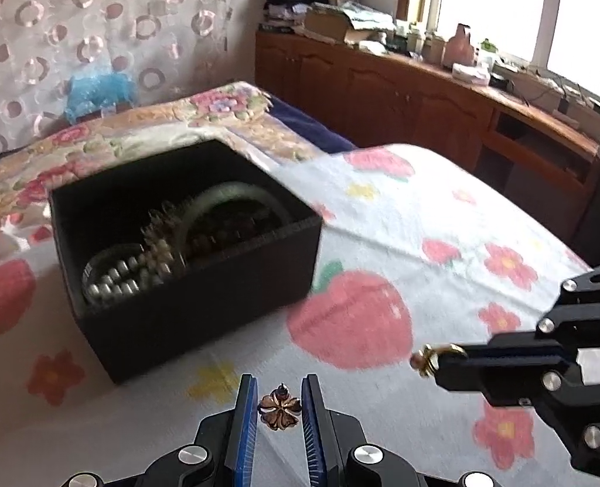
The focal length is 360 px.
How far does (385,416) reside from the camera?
0.520ft

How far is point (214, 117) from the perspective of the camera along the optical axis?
1199mm

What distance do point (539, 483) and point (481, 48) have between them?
5.536 feet

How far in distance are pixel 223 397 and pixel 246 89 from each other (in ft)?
4.433

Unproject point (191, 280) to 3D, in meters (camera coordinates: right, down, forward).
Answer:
(-0.046, 0.015, 0.148)

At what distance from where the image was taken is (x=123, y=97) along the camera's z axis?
161.4 cm

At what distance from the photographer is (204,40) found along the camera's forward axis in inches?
70.03

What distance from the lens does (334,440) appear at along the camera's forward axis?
8.1 centimetres

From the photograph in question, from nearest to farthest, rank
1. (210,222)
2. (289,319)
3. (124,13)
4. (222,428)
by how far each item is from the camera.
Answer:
(222,428) < (289,319) < (210,222) < (124,13)

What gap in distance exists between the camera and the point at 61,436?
0.127 meters

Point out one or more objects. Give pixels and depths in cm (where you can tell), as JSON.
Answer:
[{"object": "small flower charm", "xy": [279, 414], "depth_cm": 11.7}, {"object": "bangle", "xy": [231, 203]}]

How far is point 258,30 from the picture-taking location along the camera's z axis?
1.952 meters

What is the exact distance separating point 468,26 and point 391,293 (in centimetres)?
159.0

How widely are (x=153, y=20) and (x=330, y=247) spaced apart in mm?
1953

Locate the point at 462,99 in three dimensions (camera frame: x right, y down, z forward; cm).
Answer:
(60.3, -55.5, 118.0)

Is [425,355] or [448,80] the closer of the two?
[425,355]

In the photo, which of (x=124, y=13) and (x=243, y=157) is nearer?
(x=243, y=157)

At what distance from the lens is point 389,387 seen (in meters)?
0.172
